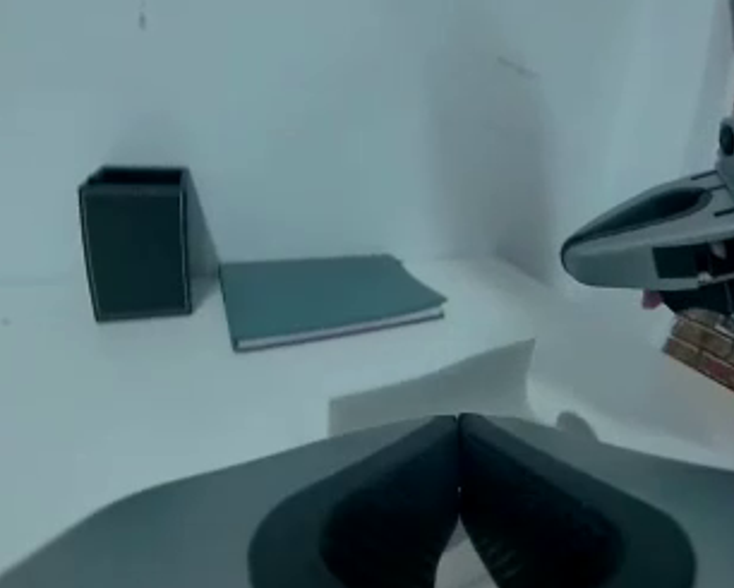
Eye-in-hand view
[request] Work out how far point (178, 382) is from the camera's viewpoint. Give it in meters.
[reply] 0.277 meters.
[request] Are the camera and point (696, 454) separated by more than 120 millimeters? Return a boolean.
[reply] True
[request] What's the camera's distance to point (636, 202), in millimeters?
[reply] 181 millimeters.
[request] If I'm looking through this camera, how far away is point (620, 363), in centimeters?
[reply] 34.0 centimeters.
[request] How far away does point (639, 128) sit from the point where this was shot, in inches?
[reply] 22.7 inches.
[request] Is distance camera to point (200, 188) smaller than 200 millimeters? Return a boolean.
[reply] False
